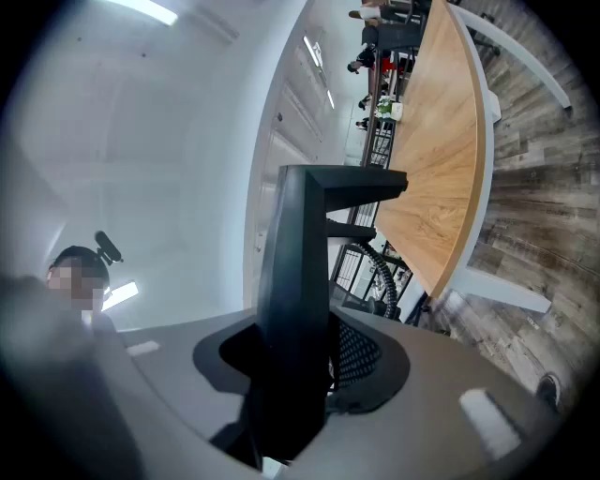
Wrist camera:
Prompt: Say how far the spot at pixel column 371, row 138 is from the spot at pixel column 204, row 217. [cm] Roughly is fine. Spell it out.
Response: two hundred twenty-seven centimetres

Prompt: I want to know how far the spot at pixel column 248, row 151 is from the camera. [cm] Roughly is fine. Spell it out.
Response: one hundred forty-six centimetres

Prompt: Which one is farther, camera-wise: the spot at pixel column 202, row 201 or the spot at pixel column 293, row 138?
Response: the spot at pixel column 293, row 138

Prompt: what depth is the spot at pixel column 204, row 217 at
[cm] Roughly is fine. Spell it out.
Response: one hundred eighty-five centimetres

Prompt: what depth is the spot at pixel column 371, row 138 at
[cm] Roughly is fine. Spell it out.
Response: ninety-nine centimetres

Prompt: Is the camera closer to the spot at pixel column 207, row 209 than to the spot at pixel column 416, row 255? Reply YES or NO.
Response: NO

